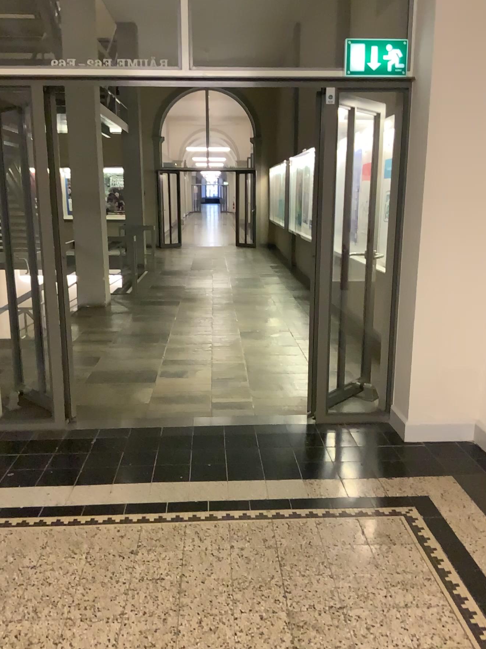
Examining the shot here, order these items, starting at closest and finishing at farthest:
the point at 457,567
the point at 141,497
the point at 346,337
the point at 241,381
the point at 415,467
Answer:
the point at 457,567 → the point at 141,497 → the point at 415,467 → the point at 346,337 → the point at 241,381

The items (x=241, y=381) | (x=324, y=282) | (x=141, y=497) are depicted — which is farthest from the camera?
(x=241, y=381)

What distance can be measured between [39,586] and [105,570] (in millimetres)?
255

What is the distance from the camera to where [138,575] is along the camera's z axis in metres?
2.35

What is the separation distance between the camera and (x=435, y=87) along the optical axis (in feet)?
10.5

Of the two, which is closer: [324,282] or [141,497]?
[141,497]

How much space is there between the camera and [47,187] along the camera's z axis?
349 cm

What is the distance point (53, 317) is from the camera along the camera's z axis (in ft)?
12.3

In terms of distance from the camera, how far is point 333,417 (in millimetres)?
3960

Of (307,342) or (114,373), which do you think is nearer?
(307,342)

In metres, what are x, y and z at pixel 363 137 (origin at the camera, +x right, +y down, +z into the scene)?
(0.87, -1.35, 4.24)

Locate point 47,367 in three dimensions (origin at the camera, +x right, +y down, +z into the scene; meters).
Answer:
(-1.30, 0.29, 3.91)

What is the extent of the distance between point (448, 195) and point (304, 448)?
1691mm

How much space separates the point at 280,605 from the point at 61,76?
2.96 meters

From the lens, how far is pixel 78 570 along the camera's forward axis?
2.38 metres

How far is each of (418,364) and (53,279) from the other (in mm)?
2299

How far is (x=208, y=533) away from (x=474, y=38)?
2.93m

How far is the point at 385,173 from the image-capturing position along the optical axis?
4231 millimetres

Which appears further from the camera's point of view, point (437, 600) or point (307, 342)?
point (307, 342)

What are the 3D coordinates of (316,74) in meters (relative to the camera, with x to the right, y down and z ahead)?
(0.42, -1.44, 3.36)

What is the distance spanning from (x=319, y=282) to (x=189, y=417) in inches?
50.2

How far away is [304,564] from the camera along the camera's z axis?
2.42 metres

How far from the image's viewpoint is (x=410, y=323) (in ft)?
11.4
